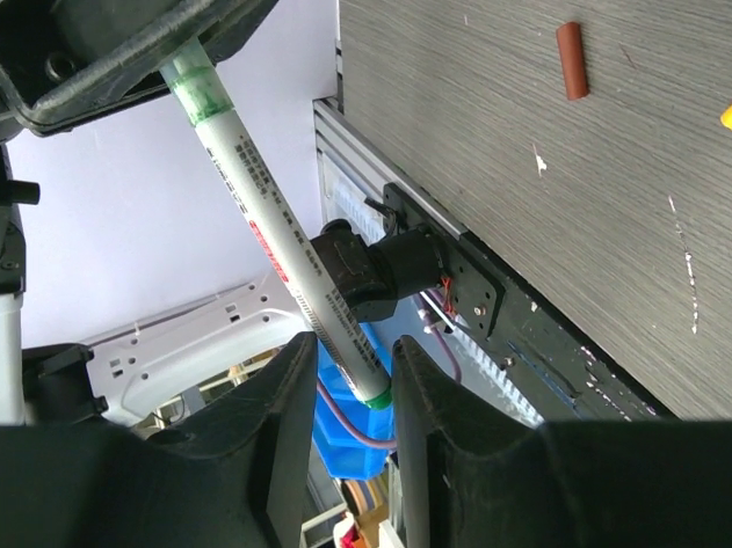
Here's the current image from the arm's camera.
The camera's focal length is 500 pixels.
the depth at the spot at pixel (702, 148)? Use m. Looks like 0.248 m.
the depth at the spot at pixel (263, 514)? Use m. Looks like 0.067 m.
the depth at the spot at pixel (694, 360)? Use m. Looks like 0.290 m.
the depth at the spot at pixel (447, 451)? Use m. Looks like 0.060 m.
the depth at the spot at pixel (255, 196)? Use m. Looks like 0.113 m.
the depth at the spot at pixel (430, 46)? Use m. Looks like 0.421 m.
